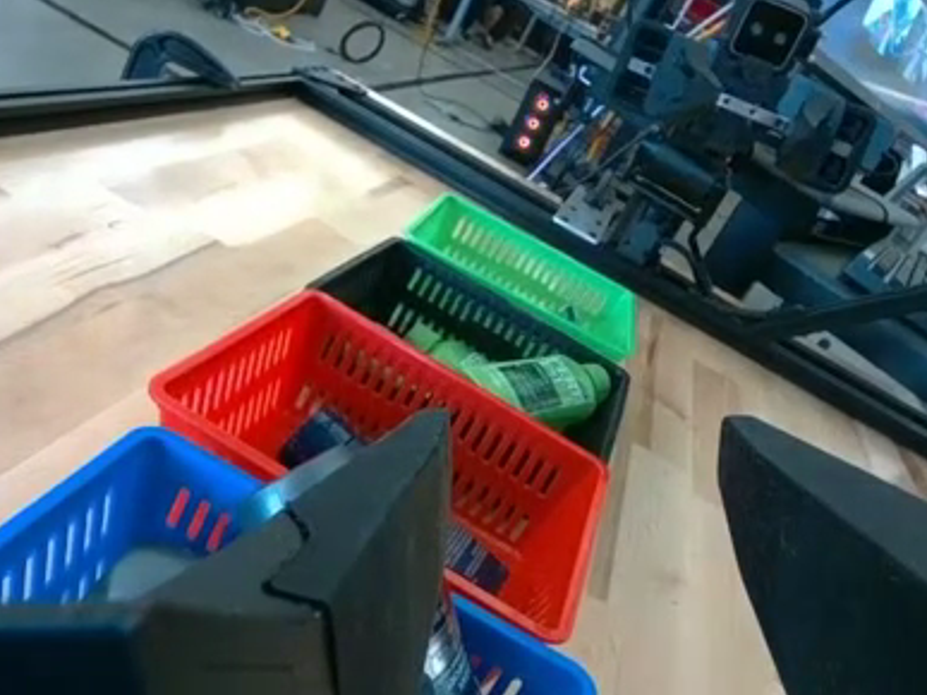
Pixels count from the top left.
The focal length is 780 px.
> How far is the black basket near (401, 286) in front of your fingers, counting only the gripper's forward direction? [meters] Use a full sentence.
Moving straight along its axis, the tool tip reaches the level of the black basket near (401, 286) after 0.316m.
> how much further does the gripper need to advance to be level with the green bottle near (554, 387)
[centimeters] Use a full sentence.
Along the gripper's pointing direction, the green bottle near (554, 387) lies ahead of the fingertips by 23.5cm.
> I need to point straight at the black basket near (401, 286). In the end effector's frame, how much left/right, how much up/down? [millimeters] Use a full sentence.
The alignment correction needed for the black basket near (401, 286) in the gripper's frame is 76mm left and 81mm down.
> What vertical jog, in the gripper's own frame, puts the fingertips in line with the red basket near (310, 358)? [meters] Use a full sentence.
In the end effector's frame, the vertical correction needed to align with the red basket near (310, 358) is 0.081m down.
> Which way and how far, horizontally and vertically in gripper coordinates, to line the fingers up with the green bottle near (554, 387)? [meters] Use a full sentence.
To center the green bottle near (554, 387) on the tool axis, the gripper moves 0.007m right and 0.104m down.
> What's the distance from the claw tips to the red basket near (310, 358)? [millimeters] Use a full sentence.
The straight-line distance between the gripper tips and the red basket near (310, 358) is 252mm.
